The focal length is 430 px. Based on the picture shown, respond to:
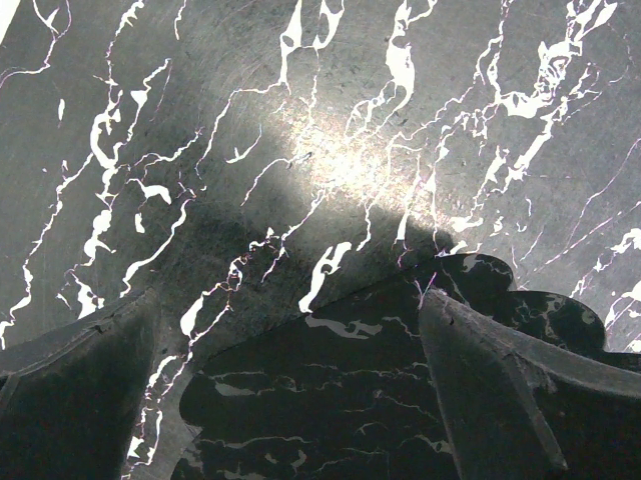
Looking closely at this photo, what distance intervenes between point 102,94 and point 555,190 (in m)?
0.275

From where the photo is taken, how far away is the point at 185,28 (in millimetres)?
213

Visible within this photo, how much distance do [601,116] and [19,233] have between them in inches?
13.74

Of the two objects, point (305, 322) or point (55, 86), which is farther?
point (305, 322)

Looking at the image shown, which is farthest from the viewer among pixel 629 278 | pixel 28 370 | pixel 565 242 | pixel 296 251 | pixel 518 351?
pixel 629 278

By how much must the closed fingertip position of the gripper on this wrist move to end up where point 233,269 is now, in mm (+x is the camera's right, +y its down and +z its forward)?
(-41, -2, 106)

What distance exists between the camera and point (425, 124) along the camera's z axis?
10.02 inches

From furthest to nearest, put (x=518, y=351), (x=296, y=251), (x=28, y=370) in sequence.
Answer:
(x=296, y=251)
(x=518, y=351)
(x=28, y=370)

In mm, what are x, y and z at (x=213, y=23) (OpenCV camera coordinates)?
(-54, -110, 216)

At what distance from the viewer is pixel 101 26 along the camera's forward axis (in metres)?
0.205

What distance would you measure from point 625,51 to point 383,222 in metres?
0.178

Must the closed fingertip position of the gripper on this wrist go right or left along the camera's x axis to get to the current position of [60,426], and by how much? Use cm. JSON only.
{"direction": "left", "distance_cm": 3.7}

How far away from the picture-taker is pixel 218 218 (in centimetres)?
24.4

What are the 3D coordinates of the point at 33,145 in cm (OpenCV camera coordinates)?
(-14.7, -4.9, 21.3)

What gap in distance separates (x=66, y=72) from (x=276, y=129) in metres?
0.109

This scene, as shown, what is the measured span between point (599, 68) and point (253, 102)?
209 mm

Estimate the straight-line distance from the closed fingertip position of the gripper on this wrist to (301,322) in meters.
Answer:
0.127

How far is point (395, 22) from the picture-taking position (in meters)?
0.235

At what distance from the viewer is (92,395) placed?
3.52 inches

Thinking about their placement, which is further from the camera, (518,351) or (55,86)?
(55,86)

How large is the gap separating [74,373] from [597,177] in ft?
1.036

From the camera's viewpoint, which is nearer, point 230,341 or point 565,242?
point 230,341

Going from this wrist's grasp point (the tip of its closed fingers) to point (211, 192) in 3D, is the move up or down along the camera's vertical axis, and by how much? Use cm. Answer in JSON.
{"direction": "up", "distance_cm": 4.6}

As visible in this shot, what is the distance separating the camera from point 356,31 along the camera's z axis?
23.2 cm

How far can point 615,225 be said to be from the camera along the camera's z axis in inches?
11.94

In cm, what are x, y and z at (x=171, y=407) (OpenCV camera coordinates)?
(-9.6, 10.8, 27.2)

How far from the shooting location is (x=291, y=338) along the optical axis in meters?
0.264
